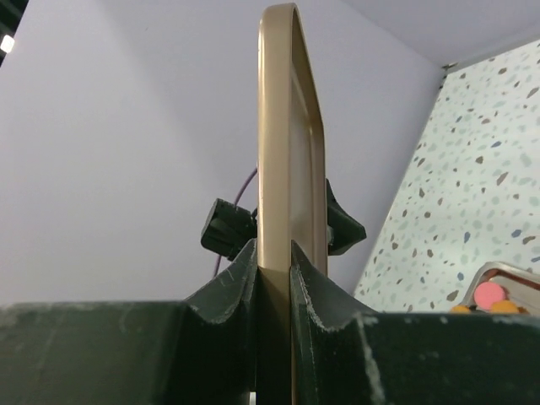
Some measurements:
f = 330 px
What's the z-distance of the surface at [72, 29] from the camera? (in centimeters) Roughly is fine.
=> 68 cm
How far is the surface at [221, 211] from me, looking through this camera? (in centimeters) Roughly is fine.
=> 44 cm
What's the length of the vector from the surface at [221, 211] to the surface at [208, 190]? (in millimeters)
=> 347 mm
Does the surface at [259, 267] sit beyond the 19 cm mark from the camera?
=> No
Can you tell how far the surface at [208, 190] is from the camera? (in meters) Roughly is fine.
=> 0.78 m
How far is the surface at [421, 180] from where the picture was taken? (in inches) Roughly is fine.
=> 30 in
